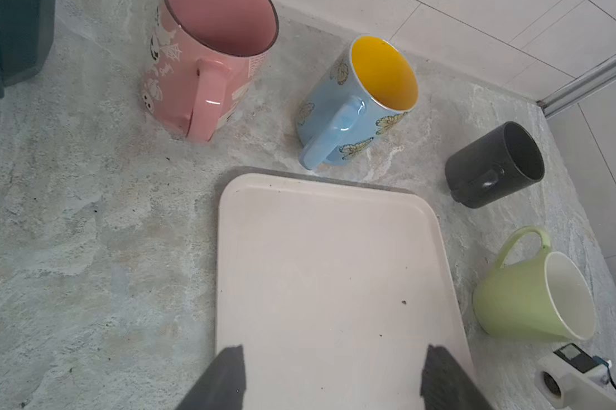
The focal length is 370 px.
If you stood in front of the camera, facing it, which way, left or right, would you turn your head to look straight at the black cup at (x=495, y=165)?

left

Is more or less of the black cup found on the photo's left half than on its right half?

less

